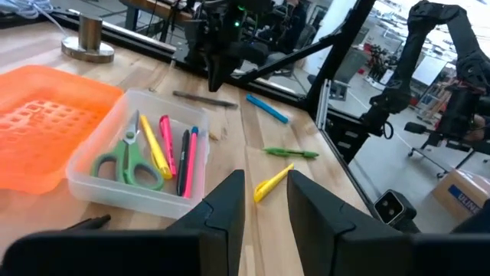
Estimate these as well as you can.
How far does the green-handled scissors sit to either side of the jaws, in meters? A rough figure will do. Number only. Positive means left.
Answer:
0.16
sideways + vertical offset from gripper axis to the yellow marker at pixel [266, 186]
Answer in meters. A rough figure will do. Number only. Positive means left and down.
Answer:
[-0.02, 0.13]
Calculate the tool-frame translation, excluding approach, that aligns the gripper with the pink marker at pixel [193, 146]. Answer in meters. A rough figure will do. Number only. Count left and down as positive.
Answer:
[0.09, 0.08]
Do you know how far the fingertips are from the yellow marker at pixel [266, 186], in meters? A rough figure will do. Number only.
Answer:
0.26
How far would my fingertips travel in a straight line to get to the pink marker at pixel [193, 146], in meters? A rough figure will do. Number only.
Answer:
0.28
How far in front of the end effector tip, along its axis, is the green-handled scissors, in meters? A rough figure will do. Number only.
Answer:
0.18
